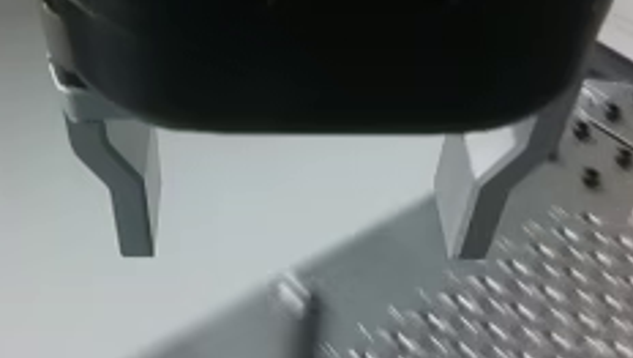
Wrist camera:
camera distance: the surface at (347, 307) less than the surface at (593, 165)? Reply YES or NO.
YES
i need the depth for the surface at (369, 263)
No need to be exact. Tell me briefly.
42 cm.
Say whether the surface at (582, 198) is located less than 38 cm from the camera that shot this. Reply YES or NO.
NO
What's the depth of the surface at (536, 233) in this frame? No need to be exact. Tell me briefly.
45 cm, roughly.
